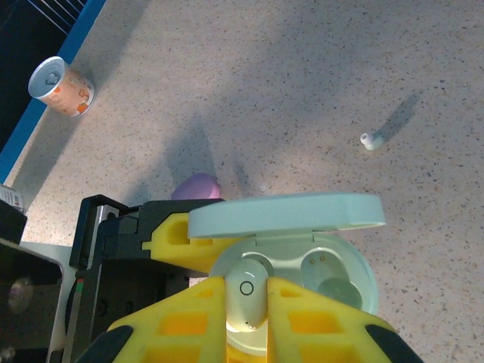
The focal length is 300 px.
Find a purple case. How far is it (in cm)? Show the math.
Pixel: (198, 184)
Opposite edges: (178, 186), (219, 186)
Apparent size = 219 − 178 = 41 px
Real size ≈ 4.9 cm
Depth = focal length × real size ÷ apparent size = 300 × 4.9 ÷ 41 = 35.9 cm
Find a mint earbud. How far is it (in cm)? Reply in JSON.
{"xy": [248, 292], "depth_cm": 8.7}
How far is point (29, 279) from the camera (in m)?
0.113
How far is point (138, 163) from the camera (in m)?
0.418
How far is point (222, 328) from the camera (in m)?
0.063
